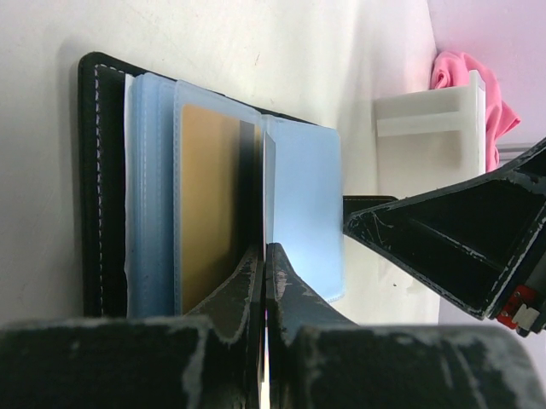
[INFO] camera-to-spot at x=541, y=114 distance: 65.2 centimeters
[INFO] the spot at x=322, y=212 vs the spot at x=10, y=105 closest: the spot at x=10, y=105
[INFO] the spot at x=366, y=299 depth: 30.7 centimeters
